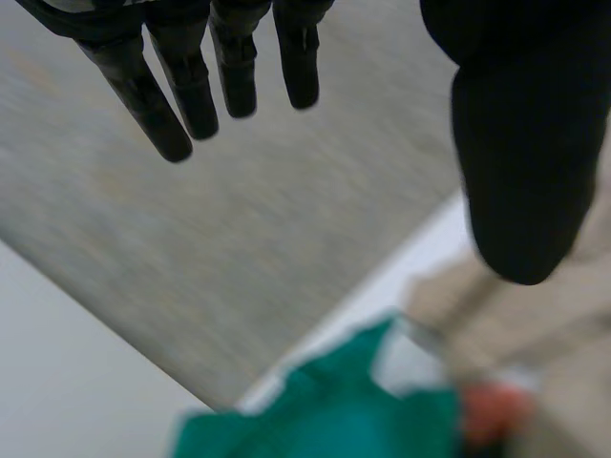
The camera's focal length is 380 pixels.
> Depth of the spot at <189, 194> from the viewer in inches?
approx. 23.7 inches
> Range to the spot at <438, 102> in inches?
approx. 24.8 inches
> So how far away from us is the spot at <99, 101> in this picture in inches?
approx. 22.0 inches
